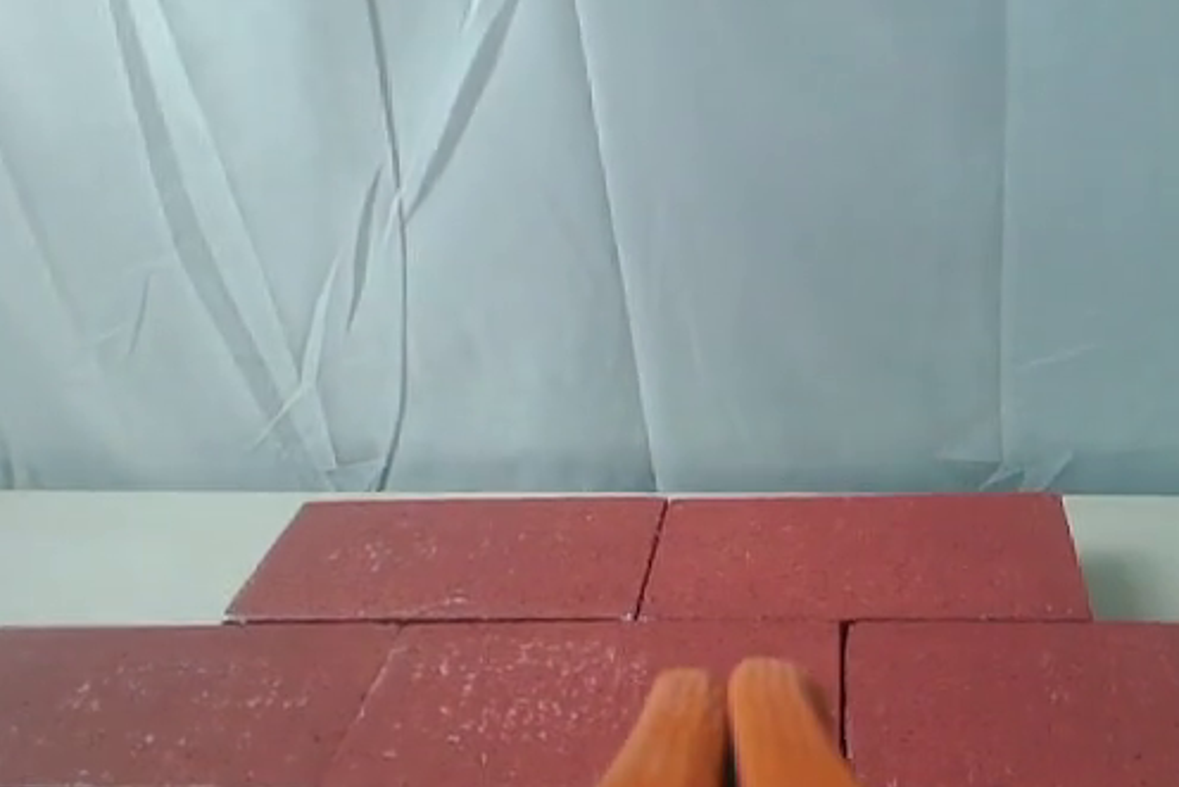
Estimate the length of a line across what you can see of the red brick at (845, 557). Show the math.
Physical size ≈ 23.3 cm
Edges: (657, 557), (1075, 557)
Size in pixels = 1075 - 657 = 418 px
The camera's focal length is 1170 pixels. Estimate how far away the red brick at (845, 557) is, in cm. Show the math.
Distance = focal length * physical size / size in pixels = 1170 * 23.3 / 418 = 65.2 cm
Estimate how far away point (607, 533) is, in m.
0.700
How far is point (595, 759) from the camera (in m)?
0.545
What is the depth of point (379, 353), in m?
0.820
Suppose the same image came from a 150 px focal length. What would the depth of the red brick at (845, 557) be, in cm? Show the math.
Distance = focal length * physical size / size in pixels = 150 * 23.3 / 418 = 8.4 cm
